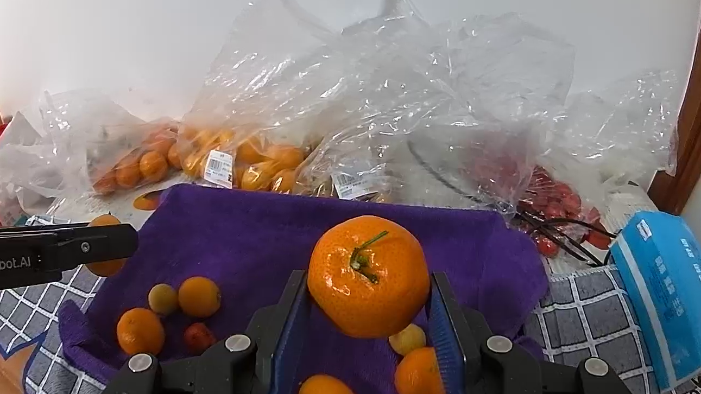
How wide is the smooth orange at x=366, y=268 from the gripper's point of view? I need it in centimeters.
About 3.9 cm.
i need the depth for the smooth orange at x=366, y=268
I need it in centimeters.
About 10.1 cm.
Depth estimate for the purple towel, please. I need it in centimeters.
About 29.8 cm.
